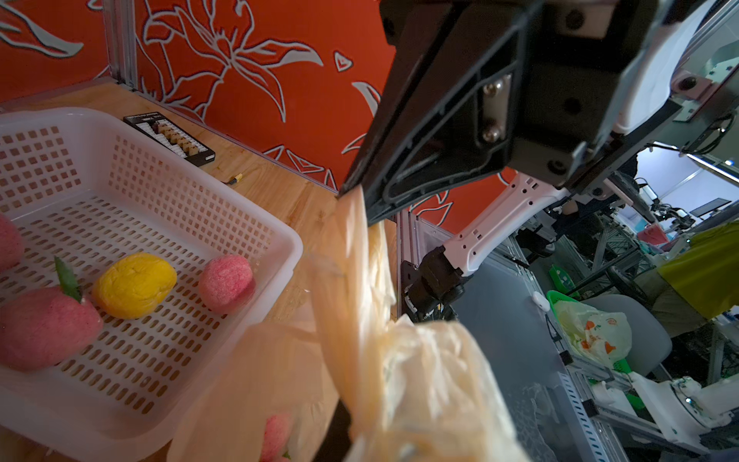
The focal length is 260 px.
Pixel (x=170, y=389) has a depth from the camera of 11in.
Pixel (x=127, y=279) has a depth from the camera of 11in.
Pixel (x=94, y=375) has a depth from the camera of 10in.
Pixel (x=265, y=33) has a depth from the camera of 22in.
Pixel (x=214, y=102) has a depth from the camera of 26in.
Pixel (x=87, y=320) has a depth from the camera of 10in.
